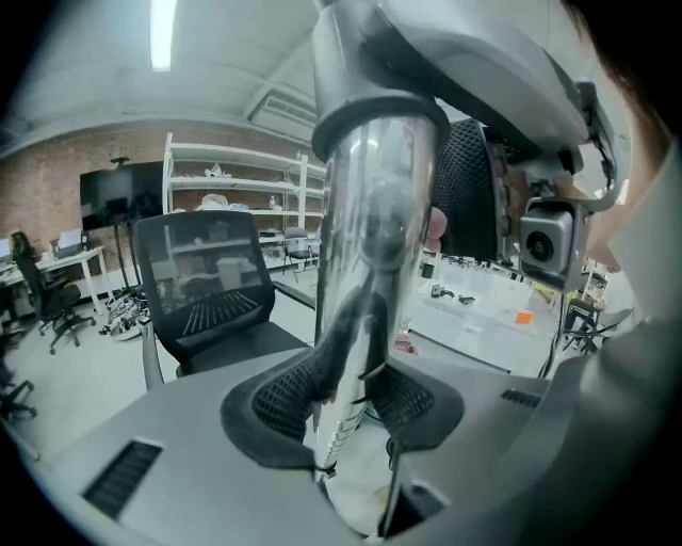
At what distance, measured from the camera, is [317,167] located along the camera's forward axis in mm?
2783

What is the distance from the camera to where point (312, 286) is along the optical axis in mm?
2373

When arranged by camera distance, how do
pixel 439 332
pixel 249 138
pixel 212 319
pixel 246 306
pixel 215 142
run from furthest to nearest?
pixel 249 138 → pixel 215 142 → pixel 439 332 → pixel 246 306 → pixel 212 319

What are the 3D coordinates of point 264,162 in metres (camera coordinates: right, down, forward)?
(-1.278, -1.852, 2.338)

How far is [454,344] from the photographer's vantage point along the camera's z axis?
120.5 cm

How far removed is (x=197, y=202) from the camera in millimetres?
1988

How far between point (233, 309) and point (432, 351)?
1.55 metres

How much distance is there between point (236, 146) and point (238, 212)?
2.80m

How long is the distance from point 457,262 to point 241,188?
21.242 ft

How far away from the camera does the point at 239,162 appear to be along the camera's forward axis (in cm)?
222.7

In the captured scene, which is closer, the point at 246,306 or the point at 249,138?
the point at 246,306

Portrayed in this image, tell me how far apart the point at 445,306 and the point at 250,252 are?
58.16 inches

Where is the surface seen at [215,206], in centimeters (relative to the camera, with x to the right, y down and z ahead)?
(-173.9, -90.2, 187.0)

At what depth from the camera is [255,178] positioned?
101.04 inches

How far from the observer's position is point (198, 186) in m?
1.85

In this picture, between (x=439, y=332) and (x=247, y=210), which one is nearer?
(x=439, y=332)

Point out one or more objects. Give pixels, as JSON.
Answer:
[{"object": "chrome vacuum wand", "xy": [373, 225]}]

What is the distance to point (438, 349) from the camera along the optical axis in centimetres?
126.1
